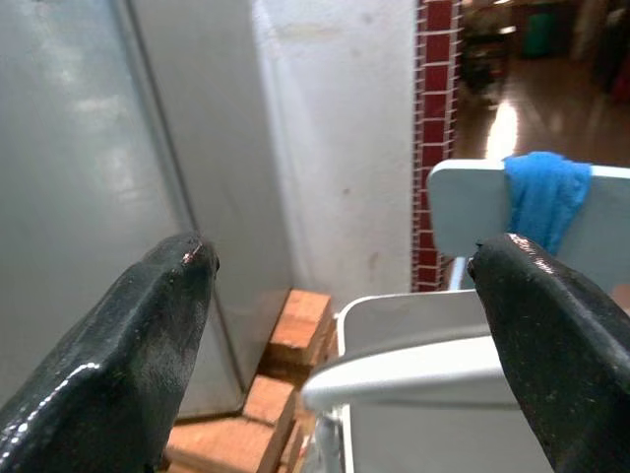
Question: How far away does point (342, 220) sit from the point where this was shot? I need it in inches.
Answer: 38.8in

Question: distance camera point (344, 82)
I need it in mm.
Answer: 826mm

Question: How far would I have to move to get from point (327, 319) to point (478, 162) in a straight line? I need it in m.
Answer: 0.583m

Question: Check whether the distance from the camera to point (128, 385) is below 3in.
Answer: Yes

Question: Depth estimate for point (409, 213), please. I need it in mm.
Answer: 927mm

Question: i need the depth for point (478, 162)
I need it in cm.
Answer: 62.1cm

